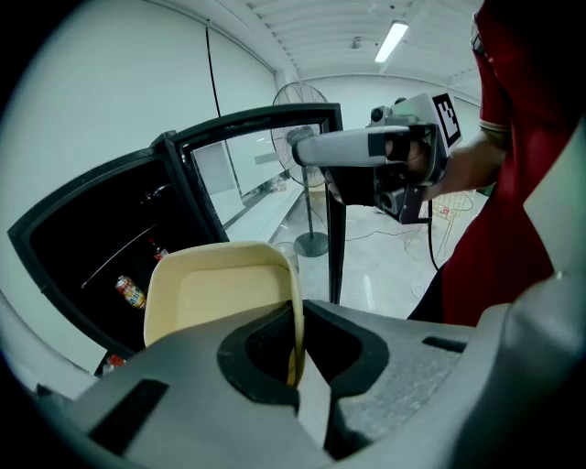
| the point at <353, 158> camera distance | 107 mm |
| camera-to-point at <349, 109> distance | 2335 mm |
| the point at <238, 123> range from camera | 228 mm |
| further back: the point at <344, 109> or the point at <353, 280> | The point at <344, 109> |
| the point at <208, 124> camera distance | 208 mm |
